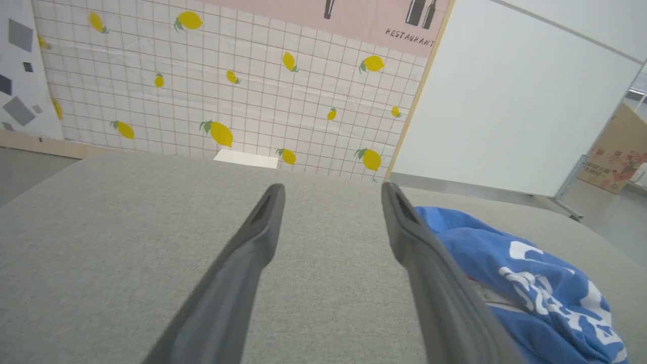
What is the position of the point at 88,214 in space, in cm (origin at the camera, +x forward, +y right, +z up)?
(26.8, -26.7, -4.8)

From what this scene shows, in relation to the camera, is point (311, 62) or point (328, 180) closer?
point (328, 180)

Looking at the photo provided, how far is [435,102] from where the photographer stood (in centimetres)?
107.2

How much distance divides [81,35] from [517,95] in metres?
1.672

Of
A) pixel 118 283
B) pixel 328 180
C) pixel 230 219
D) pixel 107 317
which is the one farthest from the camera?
pixel 328 180

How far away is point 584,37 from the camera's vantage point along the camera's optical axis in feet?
3.205

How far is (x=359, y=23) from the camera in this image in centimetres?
76.8

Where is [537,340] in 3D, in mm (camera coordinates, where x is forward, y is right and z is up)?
(187, 174, -138)

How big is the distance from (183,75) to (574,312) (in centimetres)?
100.1

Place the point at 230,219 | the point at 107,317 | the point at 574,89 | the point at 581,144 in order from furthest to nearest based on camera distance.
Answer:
the point at 581,144 → the point at 574,89 → the point at 230,219 → the point at 107,317

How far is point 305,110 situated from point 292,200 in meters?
0.588

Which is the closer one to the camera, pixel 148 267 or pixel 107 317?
pixel 107 317

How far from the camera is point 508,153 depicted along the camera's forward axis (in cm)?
123.3

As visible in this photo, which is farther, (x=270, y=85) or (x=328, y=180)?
(x=270, y=85)

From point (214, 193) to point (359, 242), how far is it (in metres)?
0.209

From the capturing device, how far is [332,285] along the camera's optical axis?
9.72 inches

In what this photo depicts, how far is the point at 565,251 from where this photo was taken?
403 mm

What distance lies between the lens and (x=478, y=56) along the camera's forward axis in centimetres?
98.8

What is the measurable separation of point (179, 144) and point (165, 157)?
57.6cm

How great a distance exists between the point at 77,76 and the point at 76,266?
0.892m

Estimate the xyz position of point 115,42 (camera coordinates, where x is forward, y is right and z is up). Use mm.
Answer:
(726, -640, 399)

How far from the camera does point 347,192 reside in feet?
1.375

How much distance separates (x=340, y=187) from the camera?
43.2 centimetres
